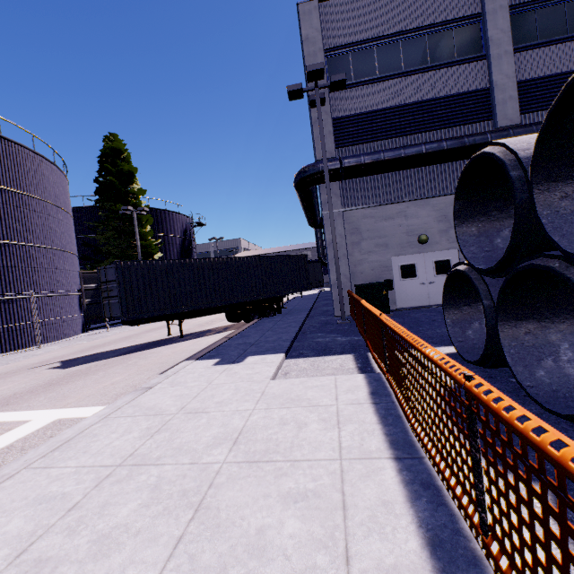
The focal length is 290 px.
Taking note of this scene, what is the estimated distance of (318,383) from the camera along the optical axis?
5.08 m

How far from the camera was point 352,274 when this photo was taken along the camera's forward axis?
13977 millimetres

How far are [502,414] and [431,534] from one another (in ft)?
4.06

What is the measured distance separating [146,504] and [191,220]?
39396 millimetres

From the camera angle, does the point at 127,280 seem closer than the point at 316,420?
No

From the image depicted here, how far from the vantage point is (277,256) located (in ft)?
56.2

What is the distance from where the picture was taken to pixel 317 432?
3461 mm

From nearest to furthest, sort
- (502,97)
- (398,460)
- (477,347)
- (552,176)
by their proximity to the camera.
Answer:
(398,460)
(552,176)
(477,347)
(502,97)

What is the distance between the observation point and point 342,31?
13648 millimetres

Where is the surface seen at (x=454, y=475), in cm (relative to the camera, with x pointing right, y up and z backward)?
(131, -148, -225)

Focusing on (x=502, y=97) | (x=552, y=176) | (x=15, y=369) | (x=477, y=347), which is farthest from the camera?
(x=502, y=97)

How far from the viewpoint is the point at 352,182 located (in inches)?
544

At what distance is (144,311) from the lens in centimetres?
1216

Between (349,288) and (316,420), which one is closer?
(316,420)

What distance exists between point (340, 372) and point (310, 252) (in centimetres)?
5607

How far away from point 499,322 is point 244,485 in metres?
4.27

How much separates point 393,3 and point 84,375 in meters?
19.9

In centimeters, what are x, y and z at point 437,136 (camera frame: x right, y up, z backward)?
(692, 692, -1322)

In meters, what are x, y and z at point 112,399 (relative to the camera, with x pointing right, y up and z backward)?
(-3.85, -2.48, -6.34)

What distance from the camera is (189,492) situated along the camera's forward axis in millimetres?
2686

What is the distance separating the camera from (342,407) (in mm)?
4043

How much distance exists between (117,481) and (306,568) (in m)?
2.21

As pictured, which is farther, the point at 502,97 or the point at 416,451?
the point at 502,97
